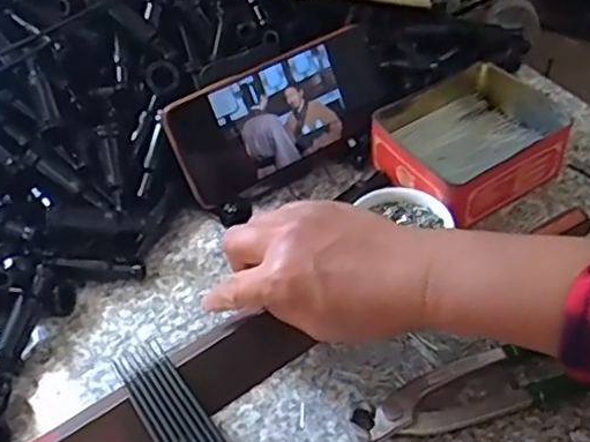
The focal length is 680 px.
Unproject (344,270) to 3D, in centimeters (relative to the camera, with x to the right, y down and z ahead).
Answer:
(2.6, 2.6, 35.1)

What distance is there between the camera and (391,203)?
19.04 inches

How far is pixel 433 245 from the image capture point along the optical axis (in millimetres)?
356

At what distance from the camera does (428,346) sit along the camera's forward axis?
1.387 ft

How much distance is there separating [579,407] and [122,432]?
26.3 centimetres

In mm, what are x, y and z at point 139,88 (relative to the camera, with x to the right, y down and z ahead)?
(-120, -103, 534)

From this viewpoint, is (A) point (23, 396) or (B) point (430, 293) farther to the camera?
(A) point (23, 396)

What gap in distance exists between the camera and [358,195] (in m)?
0.49

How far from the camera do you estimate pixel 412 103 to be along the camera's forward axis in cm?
53.2

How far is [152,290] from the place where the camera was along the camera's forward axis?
1.549 feet

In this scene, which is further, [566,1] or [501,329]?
[566,1]

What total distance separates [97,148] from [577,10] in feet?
1.70

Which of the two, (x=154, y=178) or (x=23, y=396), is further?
(x=154, y=178)

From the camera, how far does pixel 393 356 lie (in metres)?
0.42

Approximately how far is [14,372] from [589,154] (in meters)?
0.45

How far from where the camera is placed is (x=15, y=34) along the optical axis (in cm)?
53.6

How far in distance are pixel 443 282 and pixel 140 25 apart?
1.051 feet

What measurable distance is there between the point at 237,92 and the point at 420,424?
0.25 m

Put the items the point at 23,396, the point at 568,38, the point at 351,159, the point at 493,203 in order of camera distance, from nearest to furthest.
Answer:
the point at 23,396
the point at 493,203
the point at 351,159
the point at 568,38

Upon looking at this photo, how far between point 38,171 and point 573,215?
37.7 centimetres

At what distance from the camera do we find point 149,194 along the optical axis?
50.1 cm

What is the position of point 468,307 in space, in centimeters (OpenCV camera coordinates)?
(8.7, 4.3, 33.9)

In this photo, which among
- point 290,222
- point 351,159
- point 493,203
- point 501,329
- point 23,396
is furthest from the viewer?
point 351,159
